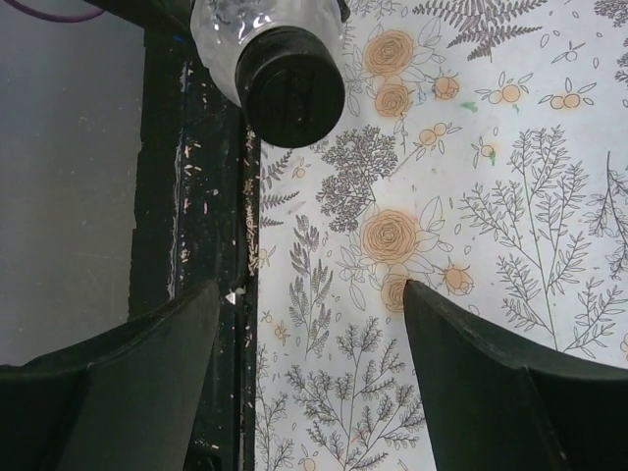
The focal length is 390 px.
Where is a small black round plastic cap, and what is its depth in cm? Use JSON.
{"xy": [288, 78], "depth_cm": 10.4}
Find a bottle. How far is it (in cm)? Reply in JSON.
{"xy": [271, 53], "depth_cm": 10.3}
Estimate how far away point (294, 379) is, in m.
0.29
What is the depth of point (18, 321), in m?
0.42
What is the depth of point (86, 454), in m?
0.07
